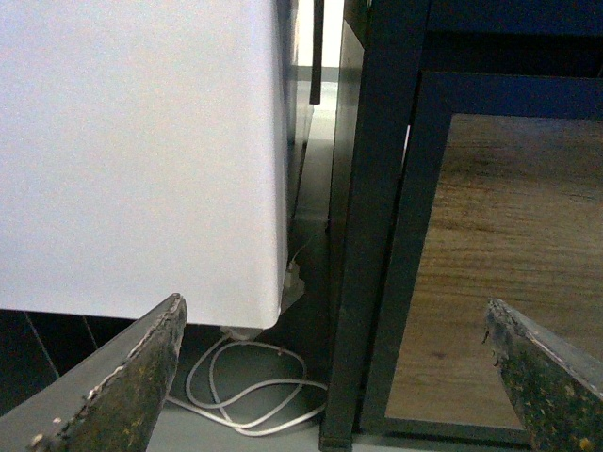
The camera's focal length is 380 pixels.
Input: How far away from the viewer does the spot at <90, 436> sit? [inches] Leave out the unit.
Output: 2.5
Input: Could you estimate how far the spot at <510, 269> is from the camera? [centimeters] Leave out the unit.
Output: 38.6
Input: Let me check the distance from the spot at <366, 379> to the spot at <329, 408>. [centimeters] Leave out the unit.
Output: 8.2
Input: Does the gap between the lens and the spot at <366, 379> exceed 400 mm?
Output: Yes.
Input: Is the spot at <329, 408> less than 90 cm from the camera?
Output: Yes.
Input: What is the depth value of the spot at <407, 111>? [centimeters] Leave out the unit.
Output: 29.8
